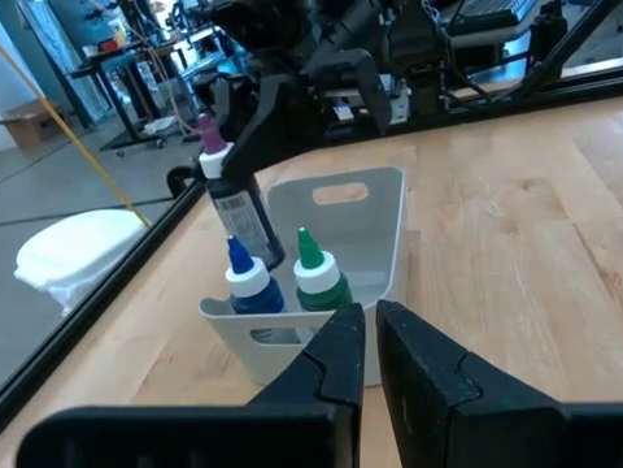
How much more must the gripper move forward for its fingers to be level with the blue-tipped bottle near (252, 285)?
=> 15.6 cm
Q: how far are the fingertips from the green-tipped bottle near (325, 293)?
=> 15.7 cm
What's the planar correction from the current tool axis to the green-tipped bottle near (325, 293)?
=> left 1.2 cm and down 6.7 cm
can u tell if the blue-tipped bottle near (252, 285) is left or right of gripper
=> left
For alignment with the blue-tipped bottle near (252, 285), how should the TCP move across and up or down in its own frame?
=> left 6.0 cm and down 6.8 cm
